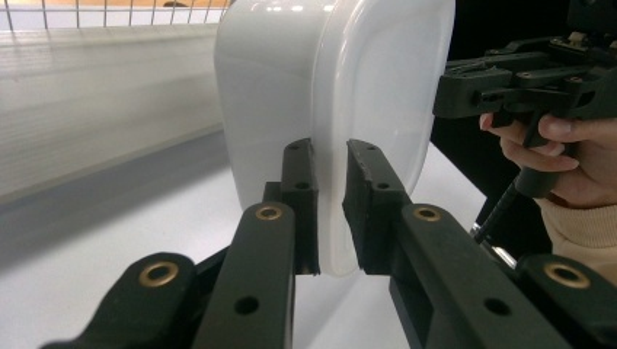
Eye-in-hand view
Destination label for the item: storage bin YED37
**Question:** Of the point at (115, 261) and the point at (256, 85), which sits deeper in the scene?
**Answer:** the point at (115, 261)

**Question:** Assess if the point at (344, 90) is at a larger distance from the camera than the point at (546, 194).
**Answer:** no

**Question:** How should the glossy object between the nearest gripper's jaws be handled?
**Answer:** It should be gripped firmly but gently by its rim, as its smooth surface may be slippery.

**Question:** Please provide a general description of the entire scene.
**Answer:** A black gripper with two jaws is positioned around the edge of a glossy white container above a pale surface. On the right, a person's hand holds another black mechanical device. A pale horizontal panel and a wire grid are visible at the upper left.

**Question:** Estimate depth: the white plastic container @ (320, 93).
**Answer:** 10.6 centimetres

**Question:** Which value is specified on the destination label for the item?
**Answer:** The destination label specifies the value YED37.

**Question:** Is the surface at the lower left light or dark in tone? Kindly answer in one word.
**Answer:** Light

